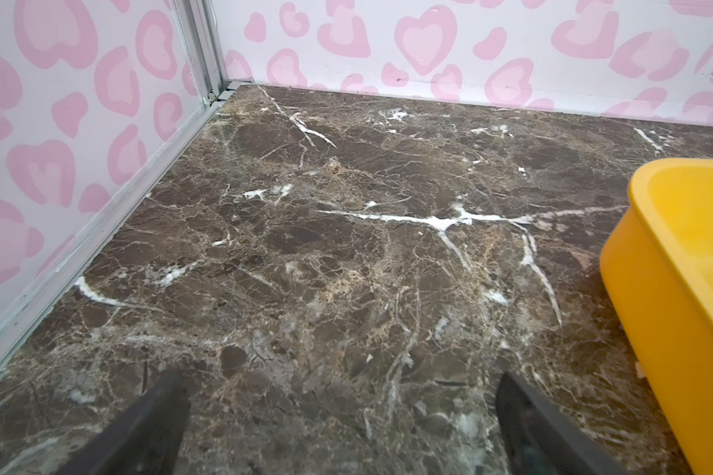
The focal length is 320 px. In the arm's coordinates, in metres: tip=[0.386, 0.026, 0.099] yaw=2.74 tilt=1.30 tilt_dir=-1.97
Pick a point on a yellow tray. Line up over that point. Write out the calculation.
Yellow tray: at (708, 250)
Spot straight below the gripper: (339, 462)
Error right in the image ≈ 0.255 m
Error up in the image ≈ 0.108 m
Image right, in the arm's axes = (cos(yaw), sin(yaw)) = (cos(2.74), sin(2.74)) = (-0.920, 0.391)
Image up, in the arm's axes = (-sin(yaw), cos(yaw)) = (-0.391, -0.920)
Move = error right * image right + error up * image up = 0.255 * (-0.920, 0.391) + 0.108 * (-0.391, -0.920) = (-0.277, 0.000) m
Target = tip + move = (0.386, 0.026) + (-0.277, 0.000) = (0.109, 0.026) m
Distance to move = sqrt((-0.277)^2 + 0.000^2) = 0.277 m
Lined up before moving (within 0.02 m)? 0.277 >= 0.02, so no
